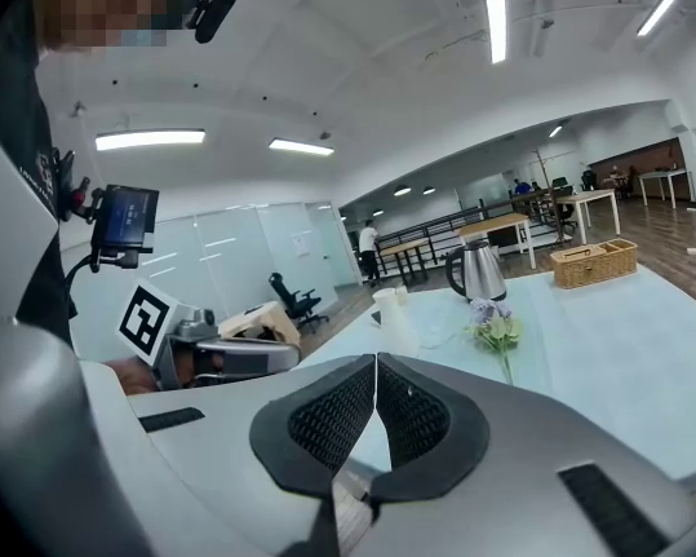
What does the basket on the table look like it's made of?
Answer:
Woven wicker or a similar material.
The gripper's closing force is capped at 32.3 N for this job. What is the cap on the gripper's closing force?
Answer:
The closing force is capped at 32.3 N.
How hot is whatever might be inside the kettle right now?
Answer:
The photo can't show the temperature of anything inside the kettle.
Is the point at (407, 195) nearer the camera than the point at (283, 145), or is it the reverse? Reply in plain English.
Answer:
The point at (283, 145) is nearer the lens.
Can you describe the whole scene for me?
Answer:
A gripper with black jaws reaches toward a pale table that holds a metal kettle, a white vase, some flowers and a woven basket. Another handheld device with a black-and-white square marker is on the left. Behind the table is a large indoor space with glass partitions, ceiling lights, wooden-topped tables and a few people in the distance.
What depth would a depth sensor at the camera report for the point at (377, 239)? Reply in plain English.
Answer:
Its depth is about 14.7 ft.
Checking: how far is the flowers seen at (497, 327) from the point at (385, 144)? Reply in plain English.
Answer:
About 13.7 ft, straight-line.
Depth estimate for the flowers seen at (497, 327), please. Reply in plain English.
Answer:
Close to 1.2 ft.
